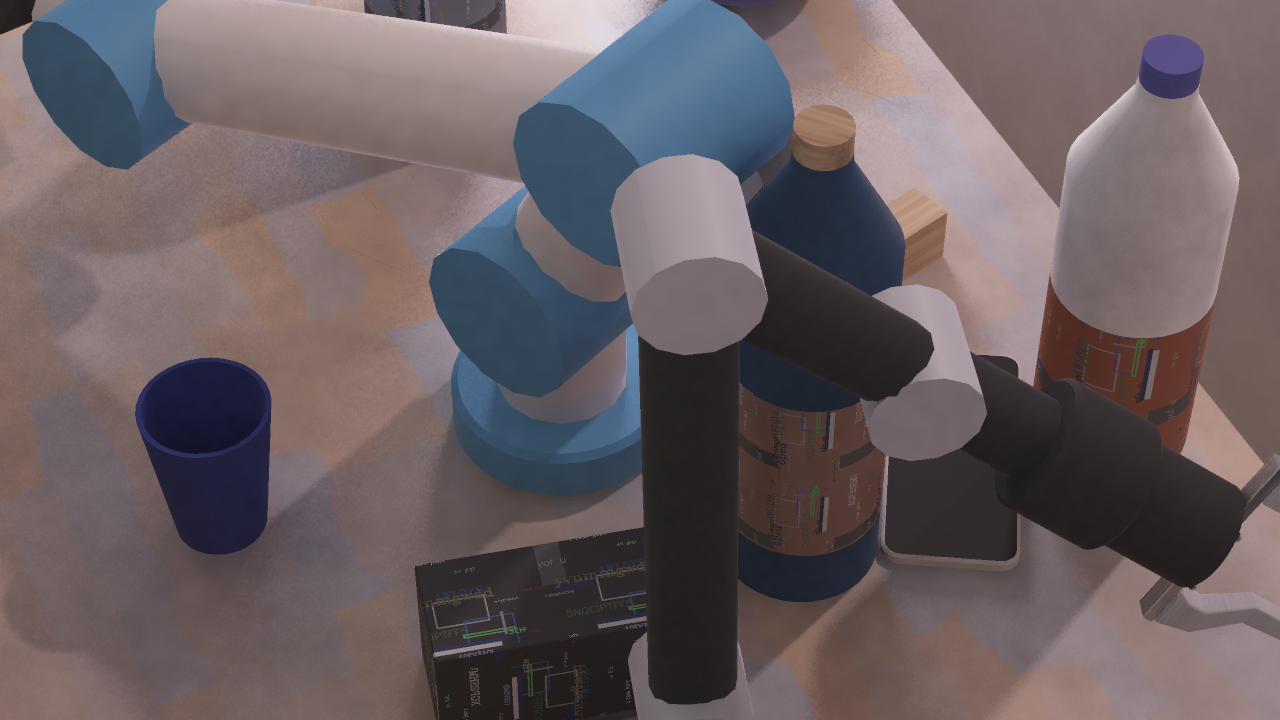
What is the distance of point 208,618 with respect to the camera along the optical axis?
5.120ft

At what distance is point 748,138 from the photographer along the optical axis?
4.671 feet

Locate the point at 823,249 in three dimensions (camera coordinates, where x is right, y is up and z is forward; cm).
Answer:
(8.9, 5.4, 139.0)

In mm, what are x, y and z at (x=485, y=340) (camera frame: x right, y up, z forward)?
(-84, 11, 1565)

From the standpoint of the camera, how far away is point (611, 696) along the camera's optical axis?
1497 millimetres

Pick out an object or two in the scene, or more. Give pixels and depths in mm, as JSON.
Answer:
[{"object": "cup", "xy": [208, 421], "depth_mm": 1590}]

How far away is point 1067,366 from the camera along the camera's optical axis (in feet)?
5.02

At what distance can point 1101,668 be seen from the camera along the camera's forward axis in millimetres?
1537

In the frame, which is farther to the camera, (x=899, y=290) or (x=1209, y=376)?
(x=1209, y=376)

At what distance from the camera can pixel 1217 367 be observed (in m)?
2.20

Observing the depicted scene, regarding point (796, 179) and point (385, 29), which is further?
point (385, 29)

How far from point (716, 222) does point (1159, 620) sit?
15.11 inches

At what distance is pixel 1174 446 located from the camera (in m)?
1.57

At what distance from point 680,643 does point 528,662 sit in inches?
5.96

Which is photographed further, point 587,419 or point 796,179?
point 587,419

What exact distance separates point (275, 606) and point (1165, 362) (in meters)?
0.50

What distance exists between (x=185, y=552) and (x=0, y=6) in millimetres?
352

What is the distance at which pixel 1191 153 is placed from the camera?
142.4 cm
